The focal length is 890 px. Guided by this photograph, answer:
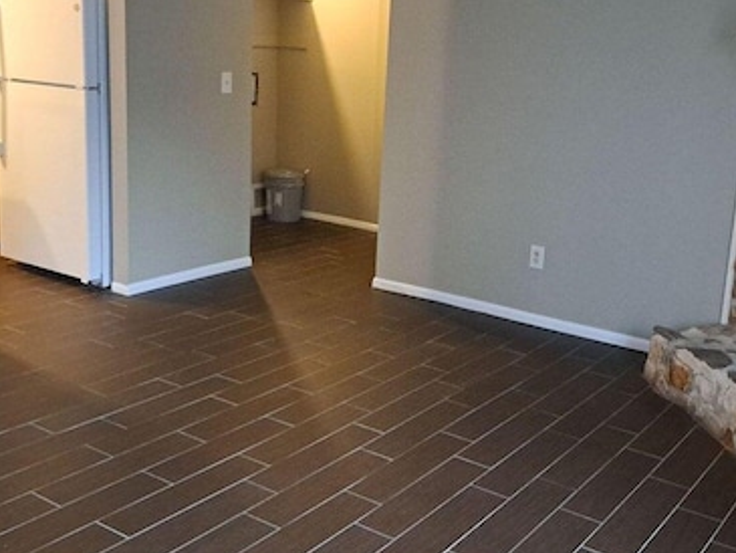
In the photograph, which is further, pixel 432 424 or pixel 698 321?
pixel 698 321

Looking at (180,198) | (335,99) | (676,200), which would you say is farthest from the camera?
(335,99)

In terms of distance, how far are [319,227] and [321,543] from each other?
4.57 meters

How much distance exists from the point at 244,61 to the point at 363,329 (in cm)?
188

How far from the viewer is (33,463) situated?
3.01 metres

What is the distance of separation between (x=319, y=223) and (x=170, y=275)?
2.15 m

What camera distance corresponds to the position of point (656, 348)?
393 cm

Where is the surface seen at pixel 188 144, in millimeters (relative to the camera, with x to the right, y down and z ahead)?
(-1030, -760, 5111)

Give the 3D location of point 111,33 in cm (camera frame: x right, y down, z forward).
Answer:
(-135, -128, 469)

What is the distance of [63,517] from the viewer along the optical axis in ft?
8.80

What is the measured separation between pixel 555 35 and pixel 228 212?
2.23 meters

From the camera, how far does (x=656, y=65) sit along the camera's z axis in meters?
4.15

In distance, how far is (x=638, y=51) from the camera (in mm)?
4190

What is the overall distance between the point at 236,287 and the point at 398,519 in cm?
270

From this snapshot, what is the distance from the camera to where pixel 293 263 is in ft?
19.2

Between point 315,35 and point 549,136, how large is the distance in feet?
9.86

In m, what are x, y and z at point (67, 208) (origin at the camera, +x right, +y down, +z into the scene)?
(-1.67, -0.38, 4.97)

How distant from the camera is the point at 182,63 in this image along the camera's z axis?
4.96 meters

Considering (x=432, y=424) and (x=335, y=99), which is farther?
(x=335, y=99)

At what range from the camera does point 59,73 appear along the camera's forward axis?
15.7ft

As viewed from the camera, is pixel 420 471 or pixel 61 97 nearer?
pixel 420 471

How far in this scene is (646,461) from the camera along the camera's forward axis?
3.24m

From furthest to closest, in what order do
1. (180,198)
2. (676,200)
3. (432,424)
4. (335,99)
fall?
(335,99), (180,198), (676,200), (432,424)
